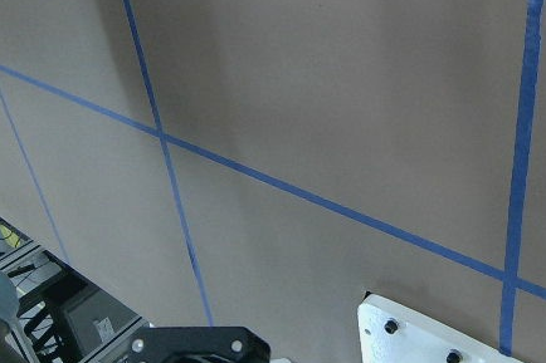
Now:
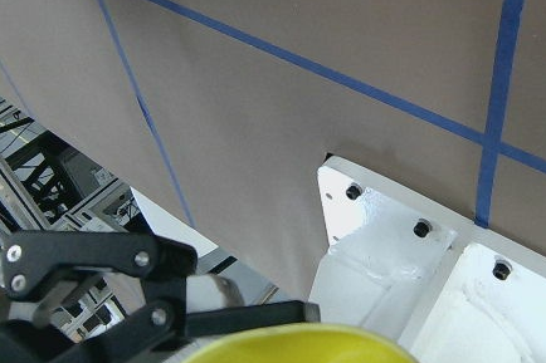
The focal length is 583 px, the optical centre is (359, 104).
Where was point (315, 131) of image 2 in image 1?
[356, 272]
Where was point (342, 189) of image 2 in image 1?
[381, 324]
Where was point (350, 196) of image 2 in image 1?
[388, 330]
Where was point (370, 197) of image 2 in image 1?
[406, 331]
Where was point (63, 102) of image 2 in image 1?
[107, 249]
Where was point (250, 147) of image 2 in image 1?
[293, 288]
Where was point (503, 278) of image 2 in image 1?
out of view
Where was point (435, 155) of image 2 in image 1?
[463, 290]
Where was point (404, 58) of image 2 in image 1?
[436, 210]
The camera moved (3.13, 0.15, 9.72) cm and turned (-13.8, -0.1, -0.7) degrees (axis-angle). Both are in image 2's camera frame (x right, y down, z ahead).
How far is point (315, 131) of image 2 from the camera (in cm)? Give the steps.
Match in image 1: (356, 272)
Lens distortion: small
Without the rotation = (356, 272) rotated by (13.8, 0.1, 0.7) degrees = (356, 127)
Disparity in x = 356 - 315 = 41 px
Pixels from centre = 356 - 359 = -3 px
Depth = (focal length × move right - pixels from centre × move ahead) / disparity = (583 × 3.13 - (-3) × 9.72) / 41 = (1824.79 - (-29.16)) / 41 = 1853.95 / 41 = 45.2 cm
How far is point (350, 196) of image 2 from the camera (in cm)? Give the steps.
Match in image 1: (388, 330)
Lens distortion: small
Without the rotation = (388, 330) rotated by (13.8, 0.1, 0.7) degrees = (385, 180)
Disparity in x = 385 - 350 = 35 px
Pixels from centre = 385 - 359 = 26 px
Depth = (focal length × move right - pixels from centre × move ahead) / disparity = (583 × 3.13 - 26 × 9.72) / 35 = (1824.79 - 252.72) / 35 = 1572.07 / 35 = 44.9 cm
